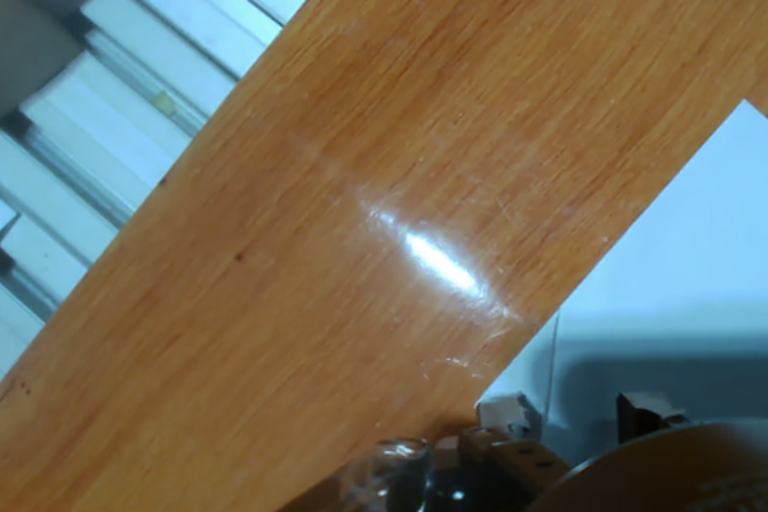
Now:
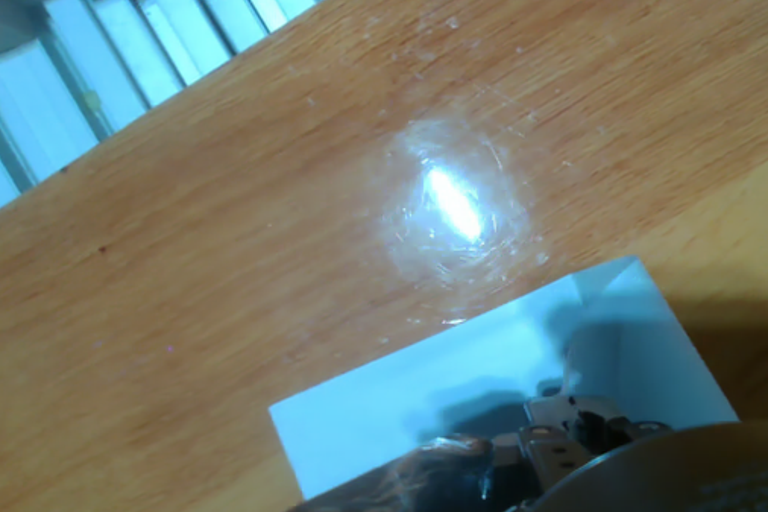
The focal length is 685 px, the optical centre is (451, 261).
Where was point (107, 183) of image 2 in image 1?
[219, 179]
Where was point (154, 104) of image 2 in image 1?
[241, 73]
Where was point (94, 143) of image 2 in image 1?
[188, 141]
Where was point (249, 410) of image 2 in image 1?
[478, 380]
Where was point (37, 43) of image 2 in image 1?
[87, 55]
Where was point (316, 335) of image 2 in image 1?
[524, 261]
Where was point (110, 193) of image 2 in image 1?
[226, 189]
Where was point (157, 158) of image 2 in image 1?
[267, 130]
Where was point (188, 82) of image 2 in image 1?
[273, 36]
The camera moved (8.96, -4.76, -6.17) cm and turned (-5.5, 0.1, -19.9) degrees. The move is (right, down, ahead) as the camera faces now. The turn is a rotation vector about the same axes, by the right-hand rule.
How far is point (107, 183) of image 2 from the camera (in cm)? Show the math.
In image 1: (219, 179)
Lens distortion: small
With the camera's turn undone = (219, 179) rotated by (5.5, -0.1, 19.9) degrees = (267, 36)
Parallax in x = 267 - 107 = 160 px
Pixels from centre = 267 - 451 = -184 px
Depth = (focal length × move right - pixels from centre × move ahead) / parallax = (685 × 8.96 - (-184) × (-6.17)) / 160 = (6137.6 - 1135.28) / 160 = 5002.32 / 160 = 31.3 cm
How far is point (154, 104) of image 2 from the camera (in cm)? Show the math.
In image 1: (241, 73)
Lens distortion: small
With the camera's turn undone = (241, 73) rotated by (5.5, -0.1, 19.9) degrees = (323, -62)
Parallax in x = 323 - 154 = 169 px
Pixels from centre = 323 - 451 = -128 px
Depth = (focal length × move right - pixels from centre × move ahead) / parallax = (685 × 8.96 - (-128) × (-6.17)) / 169 = (6137.6 - 789.76) / 169 = 5347.84 / 169 = 31.6 cm
